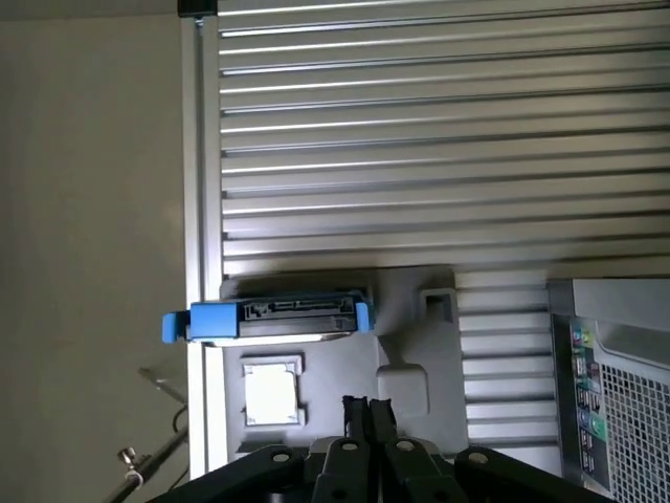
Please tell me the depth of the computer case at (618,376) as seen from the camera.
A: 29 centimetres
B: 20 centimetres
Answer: A
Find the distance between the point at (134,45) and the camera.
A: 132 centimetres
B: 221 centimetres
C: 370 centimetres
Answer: A
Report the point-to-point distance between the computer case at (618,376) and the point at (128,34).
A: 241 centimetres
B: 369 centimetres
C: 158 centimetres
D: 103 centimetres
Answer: C
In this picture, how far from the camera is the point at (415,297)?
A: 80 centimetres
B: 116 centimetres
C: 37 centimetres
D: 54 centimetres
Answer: C
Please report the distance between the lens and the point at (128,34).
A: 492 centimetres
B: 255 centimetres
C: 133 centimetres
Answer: C
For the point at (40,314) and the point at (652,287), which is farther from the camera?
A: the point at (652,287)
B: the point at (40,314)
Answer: B
